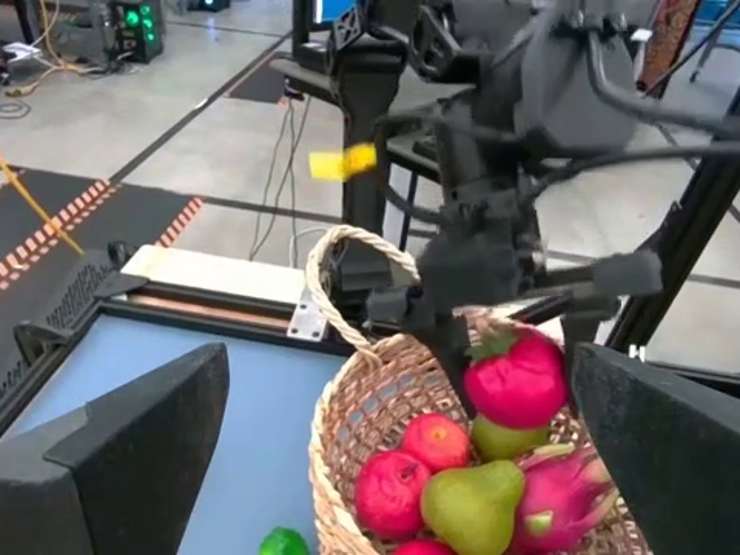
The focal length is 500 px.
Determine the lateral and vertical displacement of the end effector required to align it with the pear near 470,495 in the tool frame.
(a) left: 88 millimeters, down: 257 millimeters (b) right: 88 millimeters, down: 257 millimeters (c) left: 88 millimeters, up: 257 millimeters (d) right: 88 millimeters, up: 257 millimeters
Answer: b
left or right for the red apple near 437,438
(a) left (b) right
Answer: b
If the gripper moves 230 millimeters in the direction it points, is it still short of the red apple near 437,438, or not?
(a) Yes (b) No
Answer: a
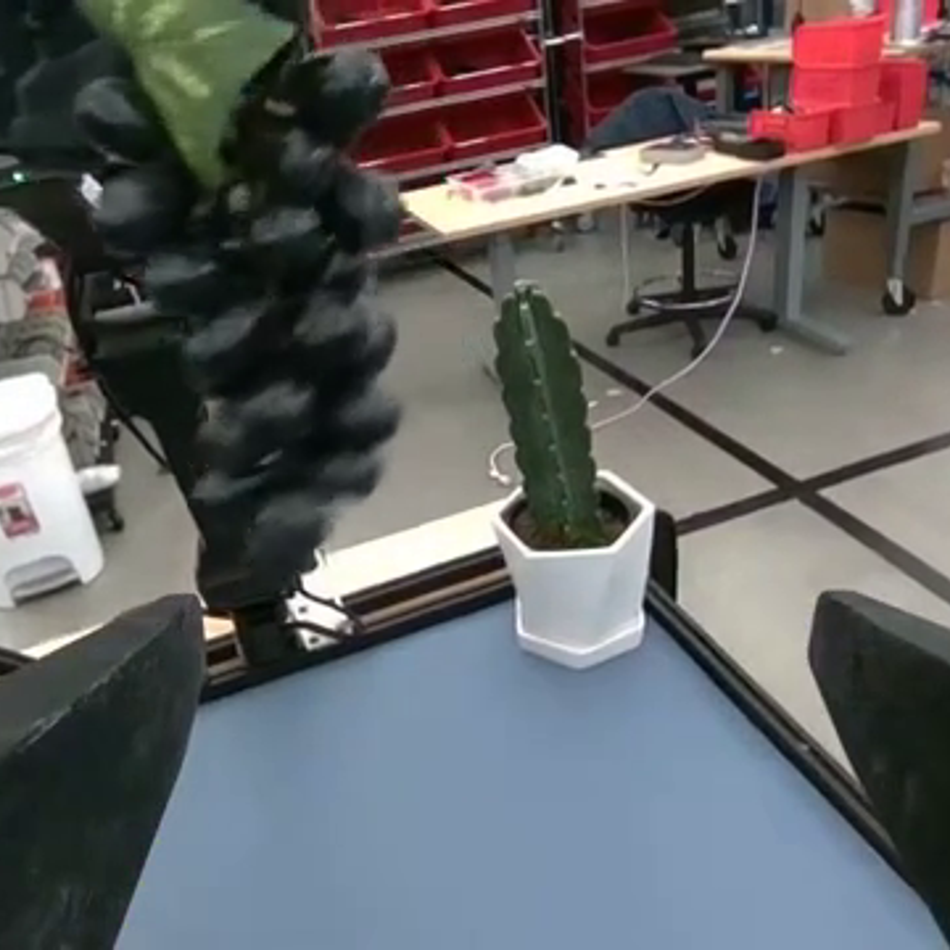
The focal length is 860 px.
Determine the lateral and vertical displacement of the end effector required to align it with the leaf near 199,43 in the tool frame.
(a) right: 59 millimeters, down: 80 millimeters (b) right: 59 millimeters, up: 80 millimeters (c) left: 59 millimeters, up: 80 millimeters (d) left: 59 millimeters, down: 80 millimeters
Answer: c
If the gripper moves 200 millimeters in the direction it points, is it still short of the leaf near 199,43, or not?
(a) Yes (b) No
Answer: b
